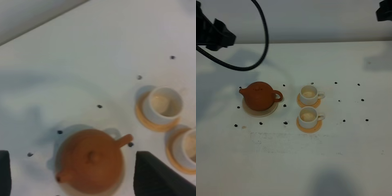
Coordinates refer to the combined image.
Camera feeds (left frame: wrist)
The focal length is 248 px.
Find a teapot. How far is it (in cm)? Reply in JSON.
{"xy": [90, 161], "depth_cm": 31.8}
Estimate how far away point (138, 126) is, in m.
0.41
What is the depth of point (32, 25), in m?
0.52
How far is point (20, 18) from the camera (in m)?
0.49
